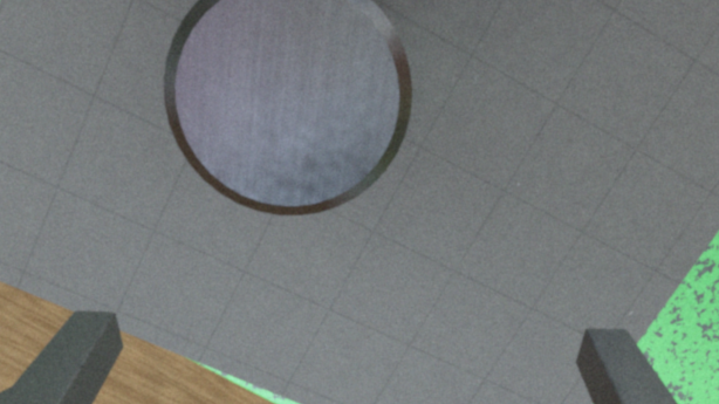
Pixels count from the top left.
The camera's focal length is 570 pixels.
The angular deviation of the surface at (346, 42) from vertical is 90 degrees.
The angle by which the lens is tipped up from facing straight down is 16 degrees.
